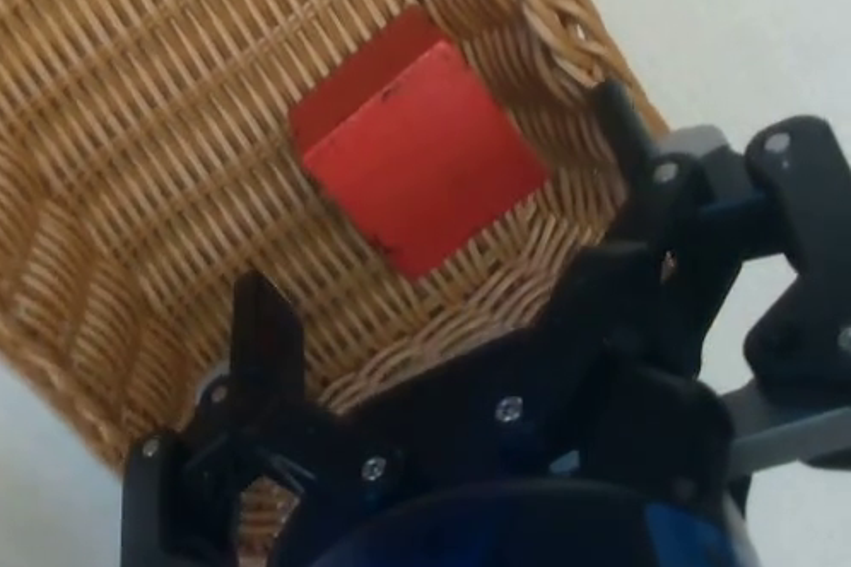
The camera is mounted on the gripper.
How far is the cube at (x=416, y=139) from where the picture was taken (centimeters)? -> 27.5 centimeters
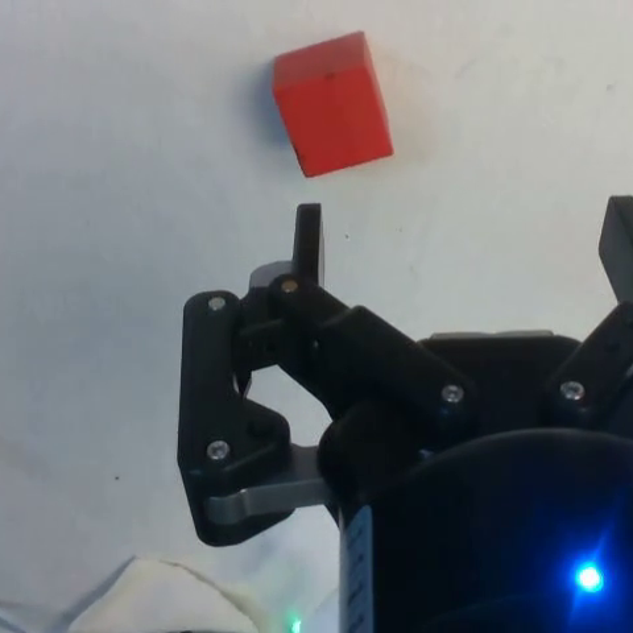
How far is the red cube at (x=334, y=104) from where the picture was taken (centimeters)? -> 39.4 centimeters
